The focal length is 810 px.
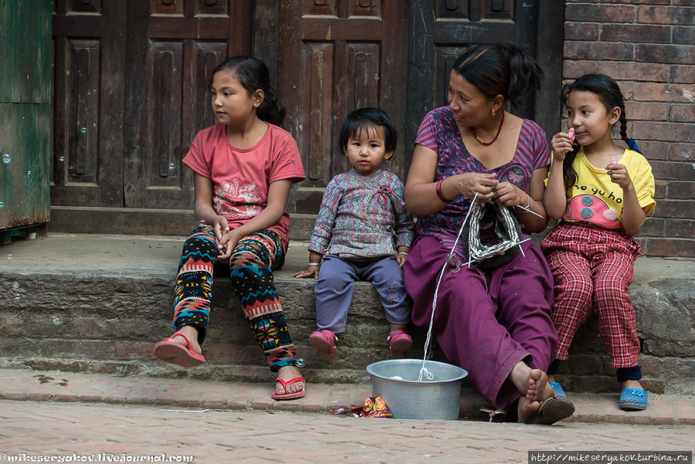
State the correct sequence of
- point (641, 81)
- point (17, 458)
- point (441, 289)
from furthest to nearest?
point (641, 81), point (441, 289), point (17, 458)

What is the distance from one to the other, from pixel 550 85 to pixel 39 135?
2989mm

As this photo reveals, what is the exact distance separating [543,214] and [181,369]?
178cm

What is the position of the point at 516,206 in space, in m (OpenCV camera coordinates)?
(0.73, -0.11, 3.53)

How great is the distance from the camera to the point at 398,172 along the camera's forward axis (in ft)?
16.5

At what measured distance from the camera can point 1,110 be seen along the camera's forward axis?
14.0 ft

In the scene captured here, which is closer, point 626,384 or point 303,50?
point 626,384

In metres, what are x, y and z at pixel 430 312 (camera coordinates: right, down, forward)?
(0.35, 0.34, 3.44)

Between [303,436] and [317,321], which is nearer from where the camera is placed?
[303,436]

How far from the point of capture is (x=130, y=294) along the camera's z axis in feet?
12.2

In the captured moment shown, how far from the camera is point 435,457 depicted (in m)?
2.64

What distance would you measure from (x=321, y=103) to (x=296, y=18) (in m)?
0.53

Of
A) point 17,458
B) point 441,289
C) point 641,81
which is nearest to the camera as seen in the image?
point 17,458

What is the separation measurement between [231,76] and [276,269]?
0.94m

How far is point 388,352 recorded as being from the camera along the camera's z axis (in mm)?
3697

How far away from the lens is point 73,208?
197 inches

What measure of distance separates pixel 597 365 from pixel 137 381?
81.9 inches

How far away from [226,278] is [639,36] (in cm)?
263

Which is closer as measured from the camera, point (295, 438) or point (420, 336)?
point (295, 438)

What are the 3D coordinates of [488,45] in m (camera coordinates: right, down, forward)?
(0.62, -0.82, 3.58)

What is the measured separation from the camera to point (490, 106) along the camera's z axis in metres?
3.54

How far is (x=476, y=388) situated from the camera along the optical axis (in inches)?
125

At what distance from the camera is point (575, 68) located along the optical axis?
4504 millimetres
